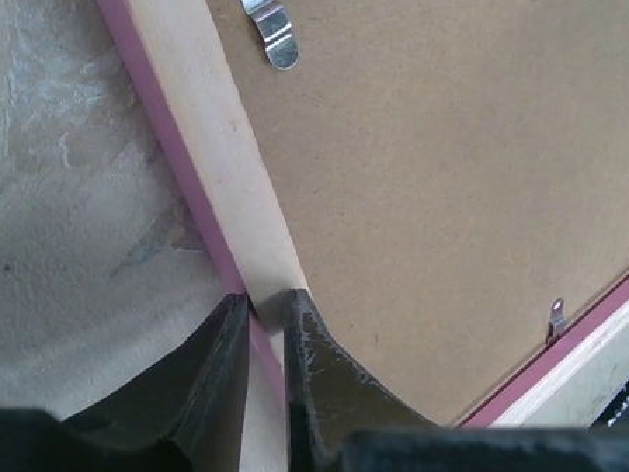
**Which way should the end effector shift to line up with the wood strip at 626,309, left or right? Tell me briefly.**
right

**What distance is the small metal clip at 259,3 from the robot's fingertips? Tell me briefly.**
Roughly 72 millimetres.

